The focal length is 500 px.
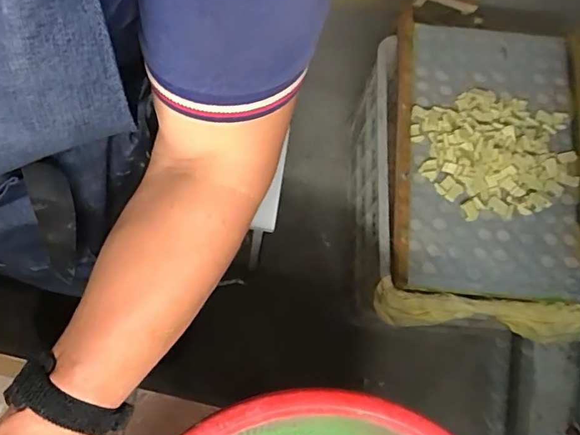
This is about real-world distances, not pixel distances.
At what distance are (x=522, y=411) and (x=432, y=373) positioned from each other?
21.4 centimetres

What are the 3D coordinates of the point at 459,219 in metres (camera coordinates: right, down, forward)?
(0.338, 0.008, 1.048)

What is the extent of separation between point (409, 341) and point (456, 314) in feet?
0.814

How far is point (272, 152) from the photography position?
12.12 inches

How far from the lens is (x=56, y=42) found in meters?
0.202

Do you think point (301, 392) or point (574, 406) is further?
point (574, 406)

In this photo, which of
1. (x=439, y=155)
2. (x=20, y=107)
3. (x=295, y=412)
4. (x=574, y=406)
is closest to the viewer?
(x=20, y=107)

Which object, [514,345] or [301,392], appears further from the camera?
[514,345]

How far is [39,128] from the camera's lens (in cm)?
23.5

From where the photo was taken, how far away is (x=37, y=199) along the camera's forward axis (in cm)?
38.5

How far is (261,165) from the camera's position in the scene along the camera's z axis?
0.303m

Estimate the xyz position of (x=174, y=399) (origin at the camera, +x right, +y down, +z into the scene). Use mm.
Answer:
(-147, 232, 612)

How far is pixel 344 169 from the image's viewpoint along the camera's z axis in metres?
1.432

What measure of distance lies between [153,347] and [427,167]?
882mm

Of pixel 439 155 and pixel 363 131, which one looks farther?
pixel 363 131

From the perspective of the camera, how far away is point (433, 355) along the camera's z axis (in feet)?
4.042

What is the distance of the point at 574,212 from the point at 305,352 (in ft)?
2.286

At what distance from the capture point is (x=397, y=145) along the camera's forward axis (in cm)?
108.3

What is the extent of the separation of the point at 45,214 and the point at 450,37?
3.664ft

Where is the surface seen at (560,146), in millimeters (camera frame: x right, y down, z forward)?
(585, -150, 1176)

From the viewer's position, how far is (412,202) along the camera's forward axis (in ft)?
3.468

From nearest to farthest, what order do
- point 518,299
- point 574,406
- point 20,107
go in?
point 20,107, point 518,299, point 574,406

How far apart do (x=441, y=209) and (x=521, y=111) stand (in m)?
0.288
